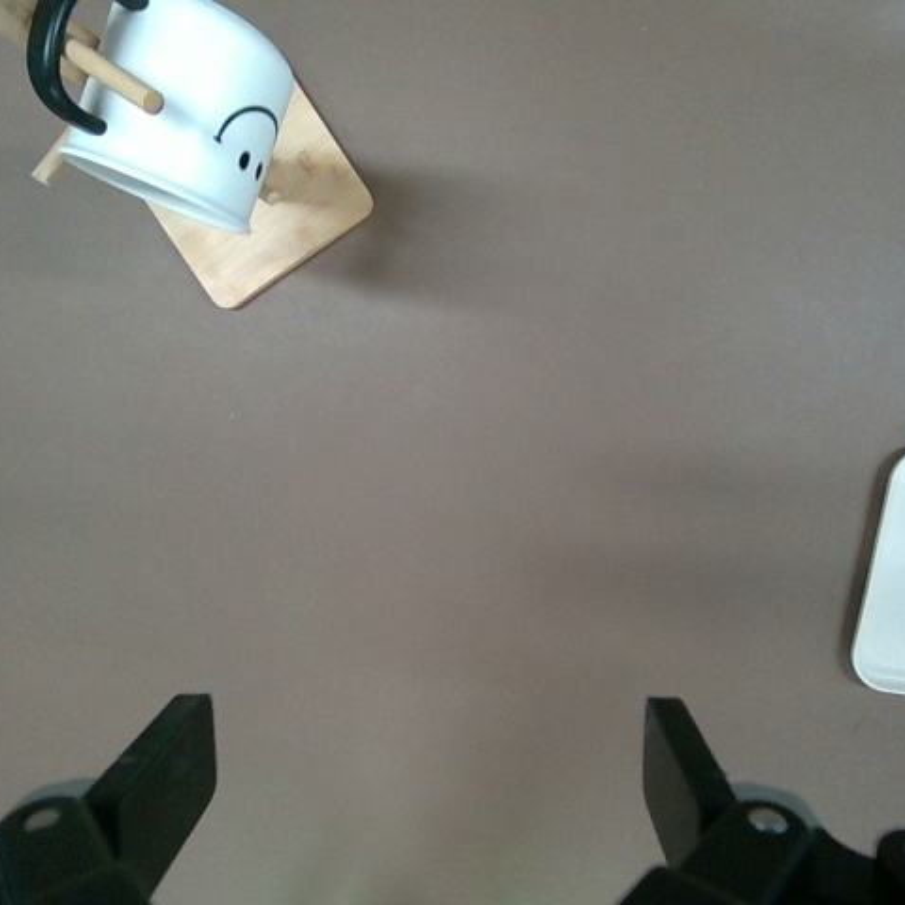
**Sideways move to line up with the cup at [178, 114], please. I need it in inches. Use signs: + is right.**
-5

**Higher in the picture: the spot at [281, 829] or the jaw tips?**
the jaw tips

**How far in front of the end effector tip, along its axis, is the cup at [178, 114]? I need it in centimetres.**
18

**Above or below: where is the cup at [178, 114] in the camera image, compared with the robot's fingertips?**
above

